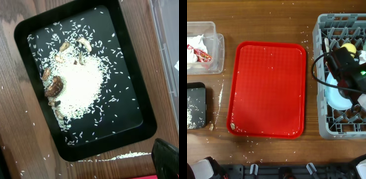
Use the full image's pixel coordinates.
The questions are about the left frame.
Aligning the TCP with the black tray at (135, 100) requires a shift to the right.
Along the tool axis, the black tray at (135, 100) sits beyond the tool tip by twenty-one centimetres.
